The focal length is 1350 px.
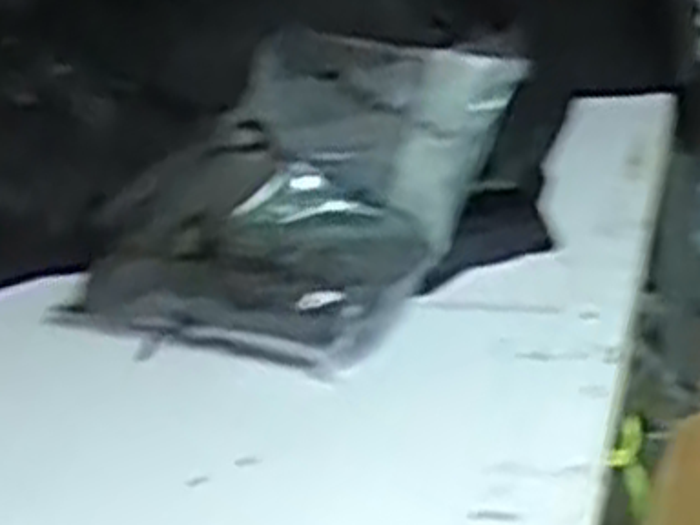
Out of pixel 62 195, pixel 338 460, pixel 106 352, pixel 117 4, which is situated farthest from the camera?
pixel 117 4

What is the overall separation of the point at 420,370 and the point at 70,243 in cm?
34.9

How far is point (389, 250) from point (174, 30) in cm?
38.2

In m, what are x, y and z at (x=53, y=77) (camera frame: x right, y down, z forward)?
(-0.259, -0.162, 1.207)

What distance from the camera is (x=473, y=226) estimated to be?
1061 mm

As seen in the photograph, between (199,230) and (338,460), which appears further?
(199,230)

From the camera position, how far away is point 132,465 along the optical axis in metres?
0.828

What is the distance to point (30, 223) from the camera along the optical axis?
1.135m

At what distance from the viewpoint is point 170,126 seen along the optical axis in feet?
3.775

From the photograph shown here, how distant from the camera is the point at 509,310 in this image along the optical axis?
0.965m

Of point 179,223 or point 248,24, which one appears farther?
point 248,24

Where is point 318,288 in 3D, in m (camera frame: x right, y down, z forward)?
(-0.021, 0.018, 0.920)

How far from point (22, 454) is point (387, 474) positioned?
0.221 m

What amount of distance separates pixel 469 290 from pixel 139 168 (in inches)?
11.75

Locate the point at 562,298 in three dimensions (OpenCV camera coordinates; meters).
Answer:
(0.155, 0.026, 0.978)

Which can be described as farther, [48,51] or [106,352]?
[48,51]

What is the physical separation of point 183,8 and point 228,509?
1.852ft

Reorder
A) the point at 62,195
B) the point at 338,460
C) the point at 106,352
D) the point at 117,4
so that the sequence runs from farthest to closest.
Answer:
the point at 117,4
the point at 62,195
the point at 106,352
the point at 338,460

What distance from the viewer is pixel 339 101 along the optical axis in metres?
1.023

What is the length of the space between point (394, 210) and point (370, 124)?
6.9cm

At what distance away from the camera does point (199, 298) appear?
0.950 meters

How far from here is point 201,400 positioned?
2.876 feet

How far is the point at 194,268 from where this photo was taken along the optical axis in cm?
95.0
